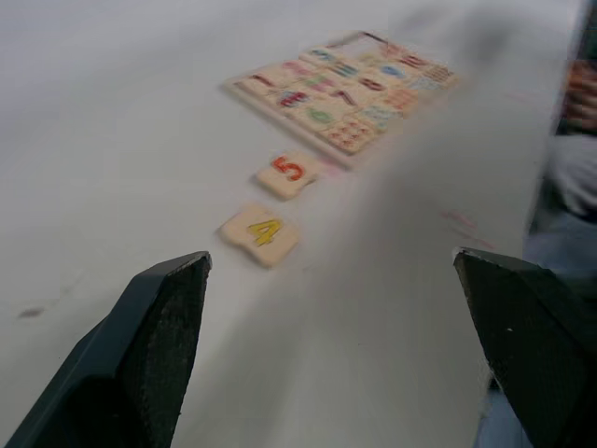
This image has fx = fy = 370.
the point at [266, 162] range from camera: 23.2 cm
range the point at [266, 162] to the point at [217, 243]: 6.9 cm
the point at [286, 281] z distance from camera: 17.8 cm
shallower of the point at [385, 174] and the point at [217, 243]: the point at [217, 243]
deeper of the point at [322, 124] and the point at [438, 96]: the point at [438, 96]
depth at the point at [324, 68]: 31.4 cm
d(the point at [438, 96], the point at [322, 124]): 12.7 cm
